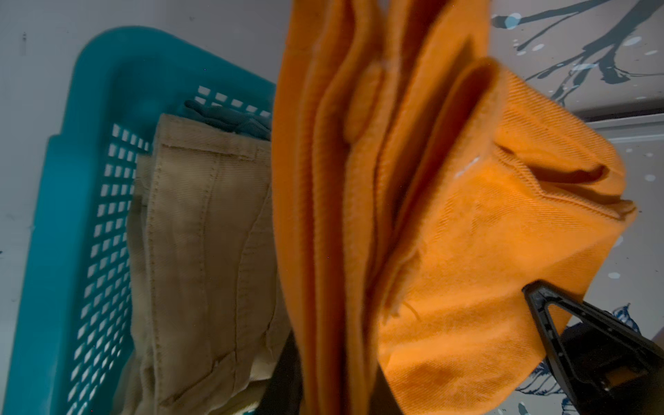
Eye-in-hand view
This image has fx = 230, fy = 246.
- How far from the camera would you say the surface at x=512, y=344 is in mm? Digits only.
= 192
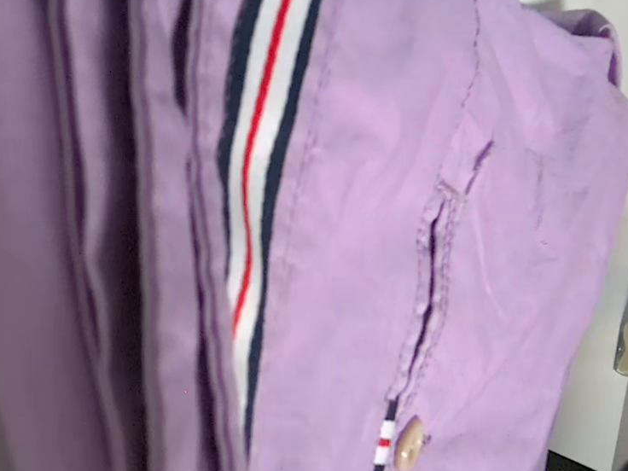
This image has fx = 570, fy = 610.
- How far from the camera would you say the pale button at x=408, y=447 is in mm? Digits only.
= 179
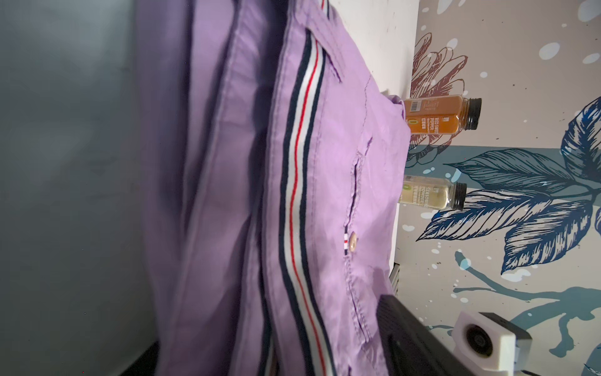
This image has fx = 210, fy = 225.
- How far from the camera would you say the surface at x=102, y=239 is in mm? Digits only.
= 64
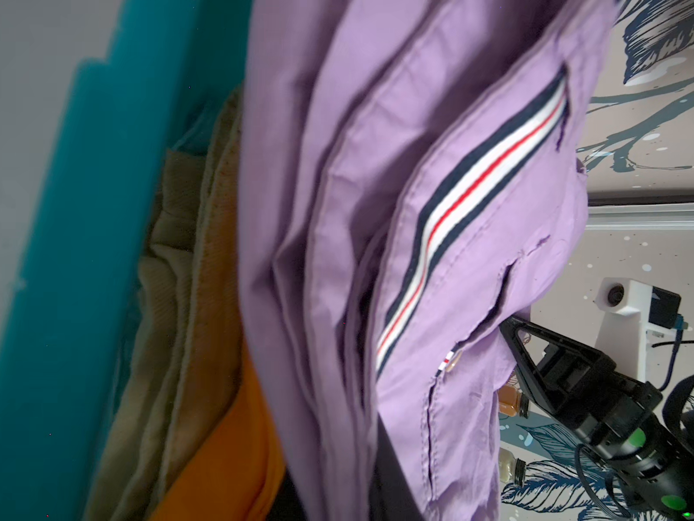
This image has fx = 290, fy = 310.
- How far from the camera would you say the surface at x=470, y=245 is in mm? Digits only.
= 94
